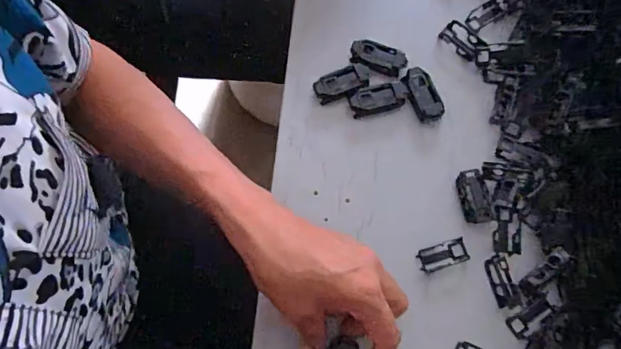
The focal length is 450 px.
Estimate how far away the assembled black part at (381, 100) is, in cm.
38.6
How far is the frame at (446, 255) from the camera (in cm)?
35.7
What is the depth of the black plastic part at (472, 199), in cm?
36.5
